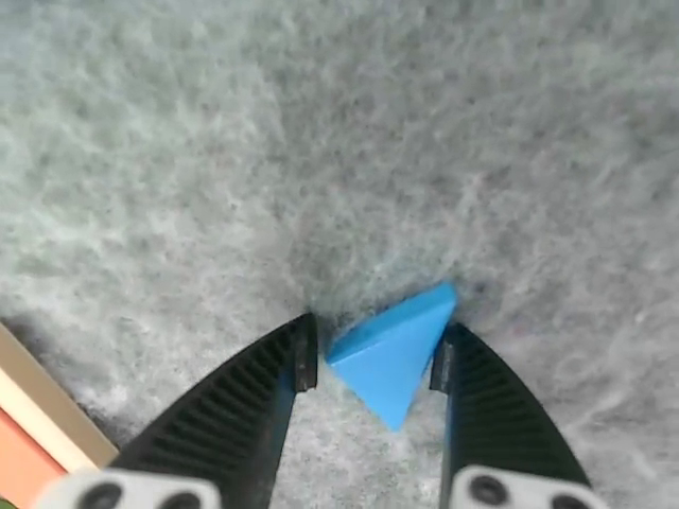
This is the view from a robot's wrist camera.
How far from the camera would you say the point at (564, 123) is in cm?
8.6 cm

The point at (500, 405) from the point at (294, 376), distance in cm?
4.6 cm

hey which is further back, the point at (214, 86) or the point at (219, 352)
The point at (219, 352)

